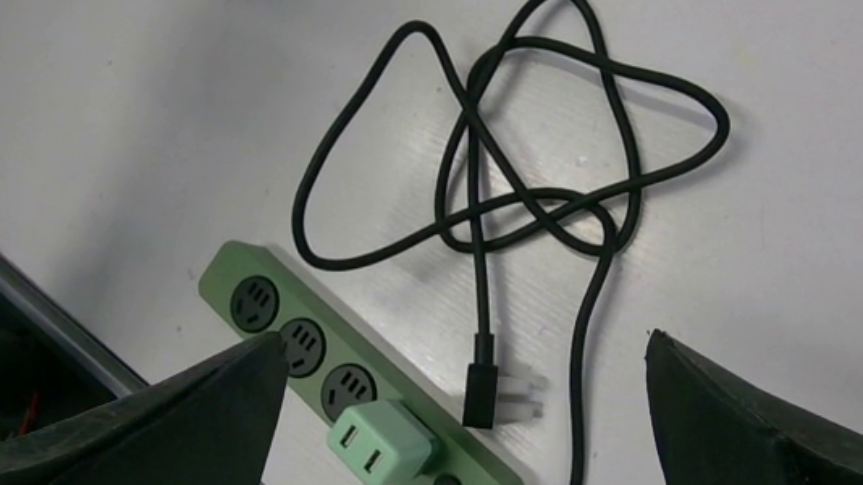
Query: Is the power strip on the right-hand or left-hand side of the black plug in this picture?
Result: left
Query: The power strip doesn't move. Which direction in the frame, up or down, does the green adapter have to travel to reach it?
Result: up
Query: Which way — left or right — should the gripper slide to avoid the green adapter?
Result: right
